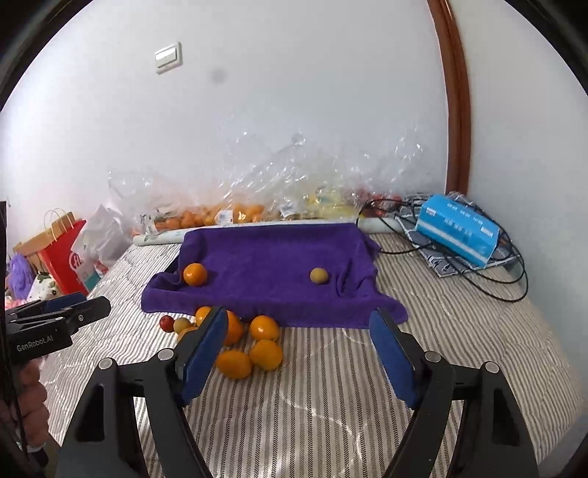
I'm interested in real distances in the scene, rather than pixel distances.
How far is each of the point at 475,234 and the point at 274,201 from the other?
1.394ft

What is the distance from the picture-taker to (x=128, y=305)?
32.3 cm

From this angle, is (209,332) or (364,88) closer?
(209,332)

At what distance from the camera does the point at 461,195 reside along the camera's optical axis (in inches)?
20.01

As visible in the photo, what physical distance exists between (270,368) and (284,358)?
0.088ft

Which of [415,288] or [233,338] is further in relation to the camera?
[415,288]

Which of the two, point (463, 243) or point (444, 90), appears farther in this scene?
point (444, 90)

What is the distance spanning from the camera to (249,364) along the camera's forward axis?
0.21 meters

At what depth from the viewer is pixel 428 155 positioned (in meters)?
0.53

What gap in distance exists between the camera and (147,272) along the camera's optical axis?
41.1cm

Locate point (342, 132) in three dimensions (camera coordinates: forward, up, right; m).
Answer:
(0.515, 0.301, 0.112)

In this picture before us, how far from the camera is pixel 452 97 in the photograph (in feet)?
1.35

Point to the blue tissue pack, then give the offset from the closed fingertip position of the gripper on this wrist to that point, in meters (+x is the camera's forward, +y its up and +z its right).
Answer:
(458, 230), offset (0.184, 0.071, 0.268)

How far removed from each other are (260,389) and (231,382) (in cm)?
3.4

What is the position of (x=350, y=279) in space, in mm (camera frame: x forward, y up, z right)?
(329, -43, 77)

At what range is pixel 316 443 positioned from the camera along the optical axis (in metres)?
0.15

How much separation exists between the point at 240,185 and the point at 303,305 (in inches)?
15.42

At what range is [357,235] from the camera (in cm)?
38.8
